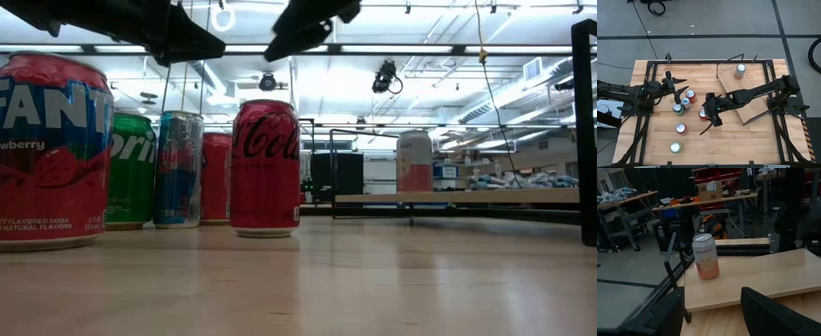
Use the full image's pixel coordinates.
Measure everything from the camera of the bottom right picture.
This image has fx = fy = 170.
The distance from the fingertips to the peach can at column 705, row 256 is 36.6 centimeters.
